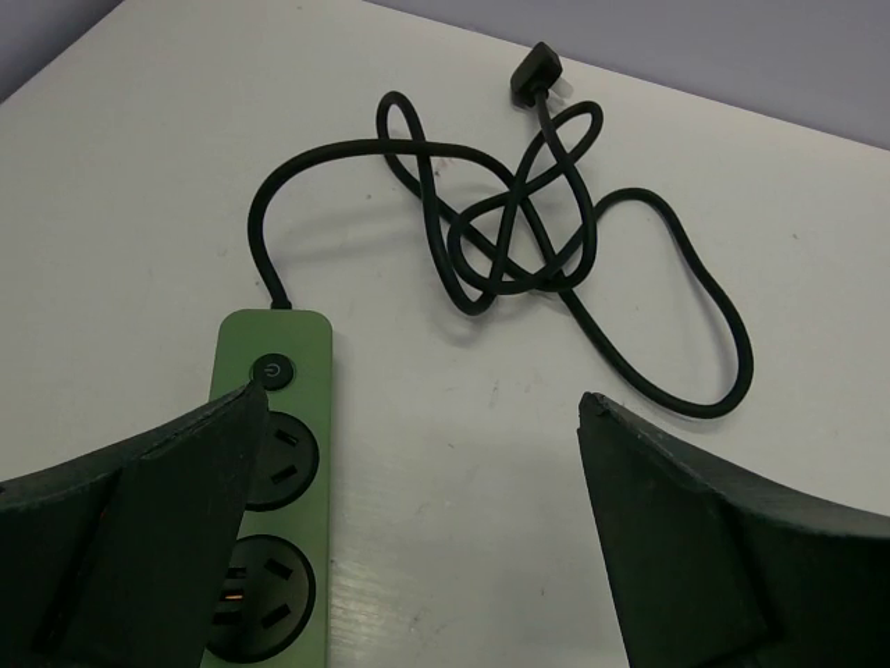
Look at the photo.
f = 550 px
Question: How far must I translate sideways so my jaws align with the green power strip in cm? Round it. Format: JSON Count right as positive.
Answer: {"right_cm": -5}

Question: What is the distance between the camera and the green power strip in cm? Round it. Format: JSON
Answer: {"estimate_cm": 17}

